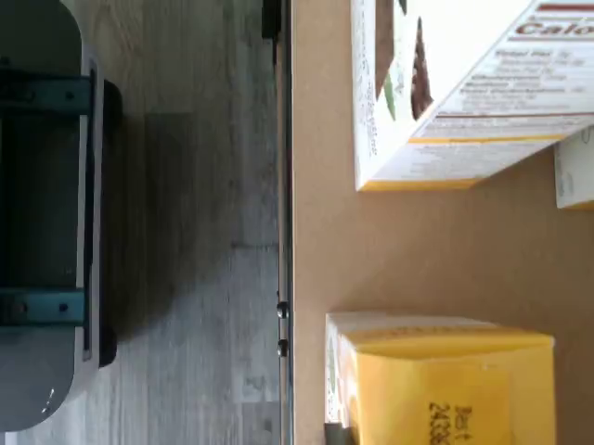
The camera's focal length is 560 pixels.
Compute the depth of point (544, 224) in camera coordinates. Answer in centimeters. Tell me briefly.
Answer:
About 26.6 cm.
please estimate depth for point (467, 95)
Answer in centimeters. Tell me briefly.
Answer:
Depth: 12.7 cm.
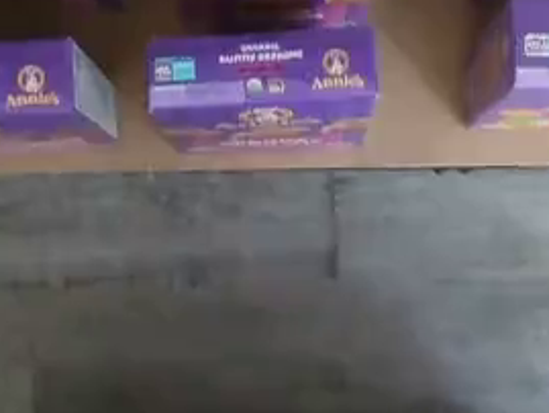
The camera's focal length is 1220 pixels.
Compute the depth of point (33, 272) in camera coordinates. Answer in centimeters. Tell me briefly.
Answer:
About 102.7 cm.
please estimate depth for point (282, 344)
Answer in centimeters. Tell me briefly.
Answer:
Depth: 101.4 cm.
